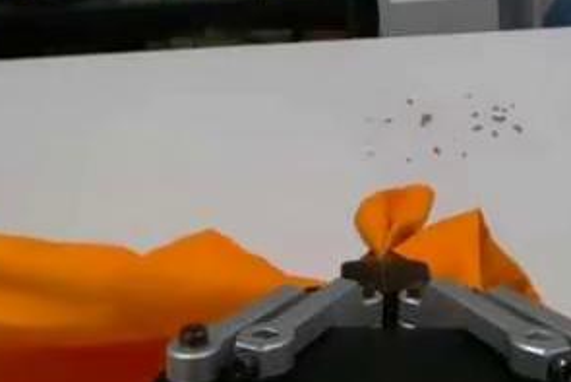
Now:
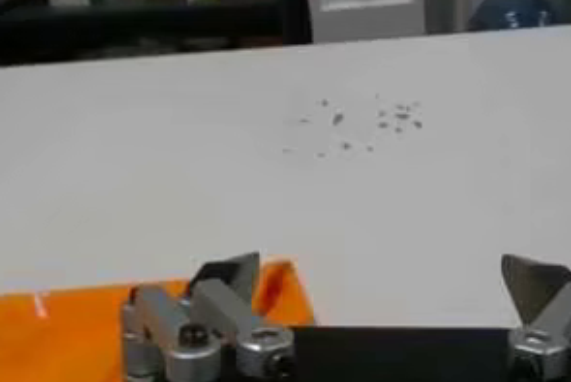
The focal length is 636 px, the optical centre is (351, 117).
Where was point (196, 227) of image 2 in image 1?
[270, 237]
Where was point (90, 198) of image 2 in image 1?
[155, 199]
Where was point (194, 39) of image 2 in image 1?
[259, 31]
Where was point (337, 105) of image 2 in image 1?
[424, 104]
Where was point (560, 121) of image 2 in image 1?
out of view
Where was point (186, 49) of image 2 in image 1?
[251, 41]
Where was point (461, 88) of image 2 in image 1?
[563, 88]
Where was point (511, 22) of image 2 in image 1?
out of view
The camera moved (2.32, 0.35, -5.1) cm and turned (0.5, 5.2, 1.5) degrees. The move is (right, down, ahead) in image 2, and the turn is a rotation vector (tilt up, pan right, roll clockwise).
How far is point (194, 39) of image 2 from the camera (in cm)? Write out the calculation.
Match in image 1: (259, 31)
Lens distortion: small
Without the rotation = (259, 31) rotated by (-0.5, -5.2, -1.5) degrees = (197, 38)
Shift in x = 197 - 194 = 3 px, too small to triangulate
Depth ≈ 207.4 cm
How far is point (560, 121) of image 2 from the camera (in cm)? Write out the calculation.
Match in image 1: out of view, so can't triangulate
Depth ≈ 50.7 cm
